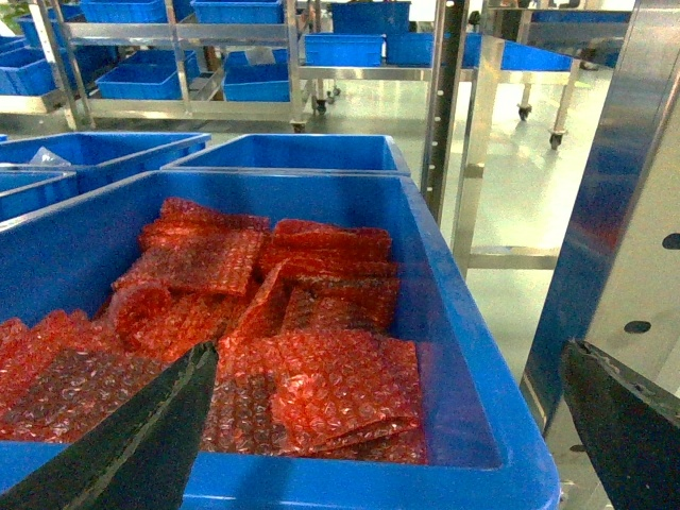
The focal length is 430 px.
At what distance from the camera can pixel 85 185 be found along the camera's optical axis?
0.579 m

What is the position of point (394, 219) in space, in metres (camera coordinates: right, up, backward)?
(0.061, 0.056, -0.537)

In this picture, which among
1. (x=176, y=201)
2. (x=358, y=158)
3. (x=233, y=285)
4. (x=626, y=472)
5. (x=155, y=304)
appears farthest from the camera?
(x=358, y=158)

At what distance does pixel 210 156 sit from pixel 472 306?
0.636 metres

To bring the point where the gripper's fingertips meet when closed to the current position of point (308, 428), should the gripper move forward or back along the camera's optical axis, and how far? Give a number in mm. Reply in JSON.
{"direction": "forward", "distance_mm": 132}

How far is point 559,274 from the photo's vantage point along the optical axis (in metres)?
0.250

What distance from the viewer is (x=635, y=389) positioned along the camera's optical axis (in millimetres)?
82

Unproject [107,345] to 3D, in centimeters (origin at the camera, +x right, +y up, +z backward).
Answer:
(-17.3, -5.9, -30.9)

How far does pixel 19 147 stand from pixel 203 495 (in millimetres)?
995

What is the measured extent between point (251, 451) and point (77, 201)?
309 mm

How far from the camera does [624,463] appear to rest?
3.19 inches

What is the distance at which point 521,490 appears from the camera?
0.394 feet

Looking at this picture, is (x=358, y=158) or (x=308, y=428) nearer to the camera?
(x=308, y=428)

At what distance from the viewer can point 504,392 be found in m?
0.158

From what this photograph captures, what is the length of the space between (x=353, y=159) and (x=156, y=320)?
2.390ft

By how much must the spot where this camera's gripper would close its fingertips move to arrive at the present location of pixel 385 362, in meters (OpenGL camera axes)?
(0.017, -0.043, -0.182)

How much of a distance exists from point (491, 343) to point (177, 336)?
241 millimetres

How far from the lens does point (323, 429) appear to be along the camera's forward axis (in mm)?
232

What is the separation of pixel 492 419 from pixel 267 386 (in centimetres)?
15.7

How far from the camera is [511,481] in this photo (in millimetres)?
122

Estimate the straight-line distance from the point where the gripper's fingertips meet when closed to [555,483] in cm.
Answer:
7.0

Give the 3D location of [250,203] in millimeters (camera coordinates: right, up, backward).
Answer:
(-126, 80, -560)

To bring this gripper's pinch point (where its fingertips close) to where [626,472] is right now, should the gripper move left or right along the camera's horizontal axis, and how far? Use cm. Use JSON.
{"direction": "right", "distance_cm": 4.4}

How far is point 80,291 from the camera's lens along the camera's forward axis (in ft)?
1.312

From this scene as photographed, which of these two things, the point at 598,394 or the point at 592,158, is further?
the point at 592,158

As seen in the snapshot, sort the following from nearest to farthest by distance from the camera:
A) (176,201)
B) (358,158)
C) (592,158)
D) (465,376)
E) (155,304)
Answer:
(465,376) < (592,158) < (155,304) < (176,201) < (358,158)

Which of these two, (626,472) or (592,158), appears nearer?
(626,472)
